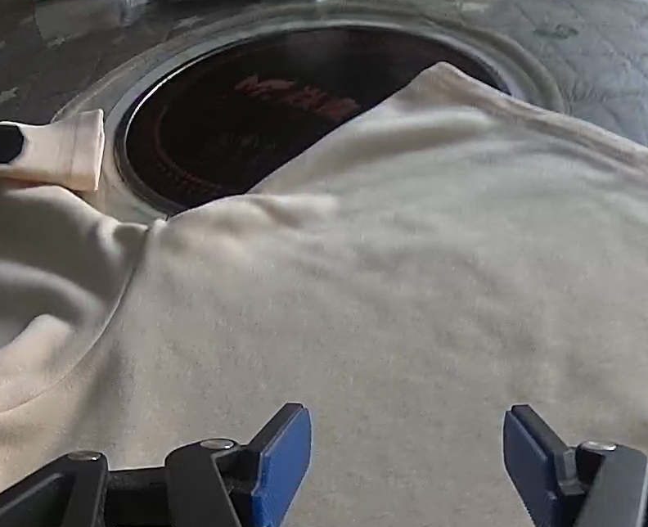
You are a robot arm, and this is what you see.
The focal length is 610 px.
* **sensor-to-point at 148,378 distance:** 19.8 centimetres.
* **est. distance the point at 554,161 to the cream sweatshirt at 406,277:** 10.7 centimetres.
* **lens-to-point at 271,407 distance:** 18.8 centimetres.
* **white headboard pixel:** Not visible.
